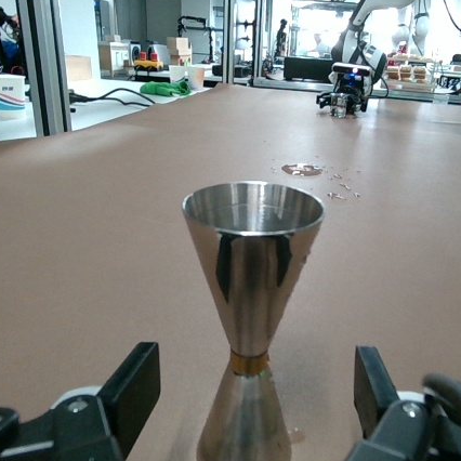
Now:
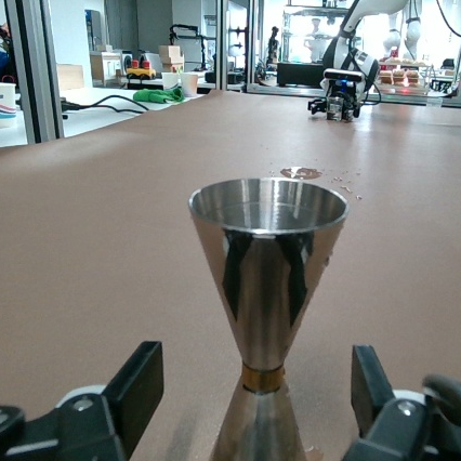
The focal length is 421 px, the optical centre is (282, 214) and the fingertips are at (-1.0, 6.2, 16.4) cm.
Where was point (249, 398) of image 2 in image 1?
[236, 382]
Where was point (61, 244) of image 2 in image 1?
[66, 236]
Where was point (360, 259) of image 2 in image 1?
[355, 256]
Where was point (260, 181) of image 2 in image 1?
[248, 185]
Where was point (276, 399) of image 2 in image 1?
[260, 383]
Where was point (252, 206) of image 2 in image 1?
[241, 207]
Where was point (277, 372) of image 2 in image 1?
[261, 358]
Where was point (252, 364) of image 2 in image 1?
[240, 351]
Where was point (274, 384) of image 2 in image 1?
[258, 369]
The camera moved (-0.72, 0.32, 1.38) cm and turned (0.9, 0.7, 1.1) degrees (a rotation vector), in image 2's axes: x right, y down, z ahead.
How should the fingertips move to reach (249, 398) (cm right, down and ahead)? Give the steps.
Match in image 1: (236, 382)
Lens distortion: small
With the camera's turn undone = (236, 382) rotated by (-0.9, -0.7, -1.1) degrees = (234, 391)
Disparity in x = 234 - 249 = -15 px
Pixels from centre = 234 - 282 = -48 px
Depth = (focal length * move right - pixels from centre * move ahead) / disparity = (421 * (-0.72) - (-48) * 1.38) / (-15) = (-303.12 - (-66.24)) / (-15) = -236.88 / (-15) = 15.8 cm
Right of the camera = (x - centre x) * depth / focal length = (249 - 282) * 15.8 / 421 = -1.2 cm
Down from the camera = (y - centre y) * depth / focal length = (398 - 214) * 15.8 / 421 = 6.9 cm
From the fingertips = (right, down, depth) - fingertips = (-1.2, 6.9, 15.8) - (-1.0, 6.2, 16.4) = (-0.2, 0.7, -0.6) cm
Would closing now pinch that exact spot? yes
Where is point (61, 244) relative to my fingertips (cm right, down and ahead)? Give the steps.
Match in image 1: (66, 236)
Lens distortion: small
With the camera's turn undone = (66, 236) rotated by (-0.9, -0.7, -1.1) degrees = (60, 247)
Disparity in y = 247 - 244 = 3 px, too small to triangulate
Estimated depth: about 35.4 cm
Right of the camera: about -18.8 cm
Down from the camera: about 2.5 cm
From the fingertips = (right, down, depth) - fingertips = (-18.8, 2.5, 35.4) - (-1.0, 6.2, 16.4) = (-17.8, -3.7, 19.0) cm
Would closing now pinch that exact spot? no
